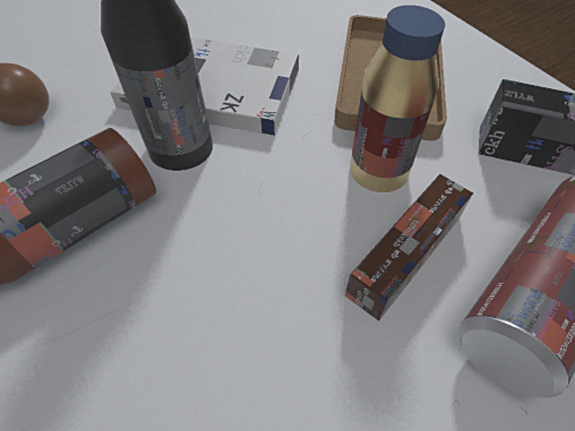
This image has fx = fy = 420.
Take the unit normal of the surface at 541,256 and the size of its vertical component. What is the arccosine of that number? 34°
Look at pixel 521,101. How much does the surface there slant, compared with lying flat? 0°
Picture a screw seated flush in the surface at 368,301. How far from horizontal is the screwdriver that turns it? 0°
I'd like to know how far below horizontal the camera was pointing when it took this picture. 53°
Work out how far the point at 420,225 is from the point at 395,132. 6 centimetres
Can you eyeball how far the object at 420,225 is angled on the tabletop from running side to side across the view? 48°
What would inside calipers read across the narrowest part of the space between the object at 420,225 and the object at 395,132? 2 centimetres
